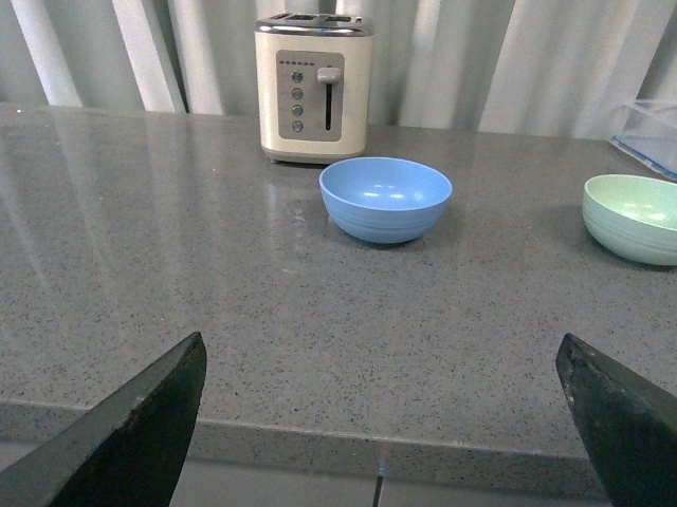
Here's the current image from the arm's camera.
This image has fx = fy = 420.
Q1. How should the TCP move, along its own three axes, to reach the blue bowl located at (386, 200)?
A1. 0.048 meters right, 0.117 meters down and 0.385 meters forward

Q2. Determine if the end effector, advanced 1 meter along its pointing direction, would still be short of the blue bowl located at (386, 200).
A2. No

